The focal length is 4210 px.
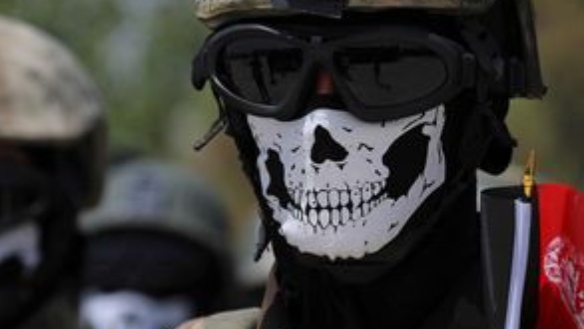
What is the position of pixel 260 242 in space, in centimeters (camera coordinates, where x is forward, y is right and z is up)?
(718, -5, -13)

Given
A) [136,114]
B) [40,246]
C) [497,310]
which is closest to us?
[497,310]

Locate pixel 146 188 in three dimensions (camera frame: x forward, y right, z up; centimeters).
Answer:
(1715, -59, -10)

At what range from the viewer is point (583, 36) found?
39932 mm

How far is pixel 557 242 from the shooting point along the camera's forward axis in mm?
6614

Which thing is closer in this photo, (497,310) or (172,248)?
(497,310)

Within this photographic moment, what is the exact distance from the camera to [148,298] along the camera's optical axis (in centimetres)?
1591

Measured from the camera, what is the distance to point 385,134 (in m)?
6.69

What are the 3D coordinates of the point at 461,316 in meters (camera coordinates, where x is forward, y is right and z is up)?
(6.79, 0.27, -0.24)

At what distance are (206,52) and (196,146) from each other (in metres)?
0.46

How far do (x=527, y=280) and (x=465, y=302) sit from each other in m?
0.30

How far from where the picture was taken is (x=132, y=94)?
3448 centimetres

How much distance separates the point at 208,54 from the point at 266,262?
490 inches

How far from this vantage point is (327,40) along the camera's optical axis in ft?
21.6

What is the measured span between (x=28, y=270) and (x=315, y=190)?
477cm

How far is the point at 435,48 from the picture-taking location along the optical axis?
21.8ft

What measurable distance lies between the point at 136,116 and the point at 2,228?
898 inches

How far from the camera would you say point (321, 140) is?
665 cm

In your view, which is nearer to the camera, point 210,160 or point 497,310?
point 497,310

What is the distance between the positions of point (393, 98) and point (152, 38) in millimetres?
28626

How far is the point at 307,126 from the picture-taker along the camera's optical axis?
6639mm

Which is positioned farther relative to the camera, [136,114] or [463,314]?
[136,114]

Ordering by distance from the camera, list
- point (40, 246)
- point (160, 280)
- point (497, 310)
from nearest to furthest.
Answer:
point (497, 310), point (40, 246), point (160, 280)
